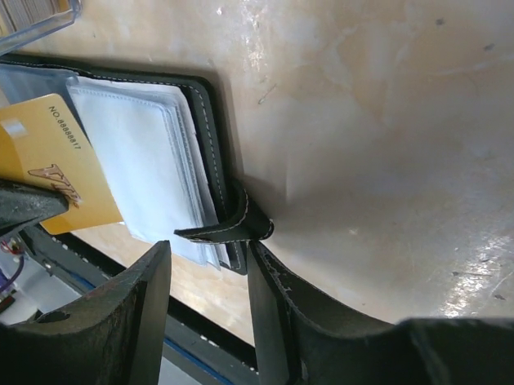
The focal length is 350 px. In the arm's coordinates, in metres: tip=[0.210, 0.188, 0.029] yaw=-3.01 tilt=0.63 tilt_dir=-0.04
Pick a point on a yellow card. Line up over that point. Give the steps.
Yellow card: pixel (24, 138)
Spot straight below the gripper: (209, 246)
Error right in the picture ≈ -0.098 m
Error up in the picture ≈ 0.023 m
Picture right, in the arm's axes = (cos(yaw), sin(yaw)) = (cos(-3.01), sin(-3.01)) = (-0.991, -0.131)
Picture up, in the arm's axes = (-sin(yaw), cos(yaw)) = (0.131, -0.991)
Move = error right × picture right + error up × picture up = -0.098 × (-0.991, -0.131) + 0.023 × (0.131, -0.991) = (0.100, -0.010) m
Target = tip + move = (0.210, 0.188) + (0.100, -0.010) = (0.310, 0.178) m
Distance to move = √(0.100² + (-0.010)²) = 0.100 m
Already lined up (within 0.02 m)? 0.100 ≥ 0.02, so no
